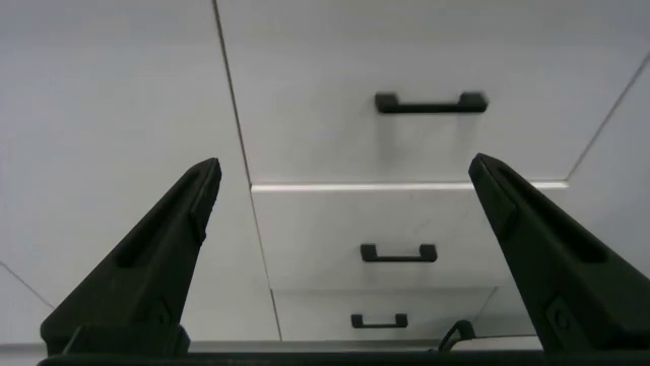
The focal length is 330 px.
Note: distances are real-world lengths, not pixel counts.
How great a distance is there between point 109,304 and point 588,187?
0.50 meters

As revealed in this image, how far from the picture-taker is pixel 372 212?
41.3 centimetres

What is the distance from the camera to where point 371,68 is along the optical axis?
300 mm

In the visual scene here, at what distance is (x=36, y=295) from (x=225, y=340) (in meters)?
0.32

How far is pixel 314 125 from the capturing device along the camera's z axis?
1.106ft

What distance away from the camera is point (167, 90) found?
30.9cm

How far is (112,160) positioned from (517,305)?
2.162 ft

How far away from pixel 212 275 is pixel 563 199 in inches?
19.13

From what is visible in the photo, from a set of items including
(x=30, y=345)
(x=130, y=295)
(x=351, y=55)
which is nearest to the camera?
(x=130, y=295)

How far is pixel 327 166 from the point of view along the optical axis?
37.1cm

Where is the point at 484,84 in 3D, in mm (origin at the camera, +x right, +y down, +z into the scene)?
(151, -99, 314)

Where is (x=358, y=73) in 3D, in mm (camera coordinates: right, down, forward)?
(30, -106, 304)

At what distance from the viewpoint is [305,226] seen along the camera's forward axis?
0.42 meters

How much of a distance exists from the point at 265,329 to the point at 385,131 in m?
0.45

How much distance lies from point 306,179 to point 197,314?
0.35 metres

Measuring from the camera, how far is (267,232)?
0.43 metres

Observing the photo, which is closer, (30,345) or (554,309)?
(554,309)

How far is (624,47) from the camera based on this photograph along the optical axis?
0.29m

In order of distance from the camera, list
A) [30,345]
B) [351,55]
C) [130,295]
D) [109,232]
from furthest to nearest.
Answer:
[30,345], [109,232], [351,55], [130,295]

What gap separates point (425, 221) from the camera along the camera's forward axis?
0.42 meters

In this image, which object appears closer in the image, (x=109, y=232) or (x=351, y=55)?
(x=351, y=55)

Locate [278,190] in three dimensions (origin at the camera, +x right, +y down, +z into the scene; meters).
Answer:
(-0.054, 0.001, 0.385)

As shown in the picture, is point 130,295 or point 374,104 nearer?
point 130,295
